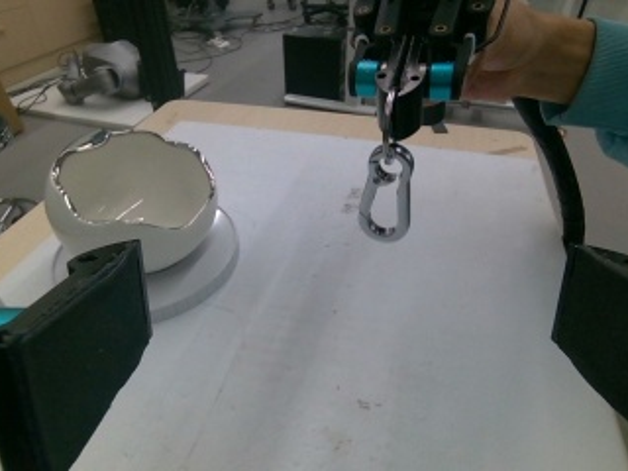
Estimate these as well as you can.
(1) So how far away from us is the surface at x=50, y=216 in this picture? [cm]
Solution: 31.6 cm
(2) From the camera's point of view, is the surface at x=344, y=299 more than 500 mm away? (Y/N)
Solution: N
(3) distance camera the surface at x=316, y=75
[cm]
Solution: 208.5 cm
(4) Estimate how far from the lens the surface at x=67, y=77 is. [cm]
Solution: 208.1 cm
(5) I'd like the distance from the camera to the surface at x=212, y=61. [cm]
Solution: 268.5 cm
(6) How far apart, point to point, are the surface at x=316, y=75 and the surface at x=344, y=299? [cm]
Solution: 191.4 cm
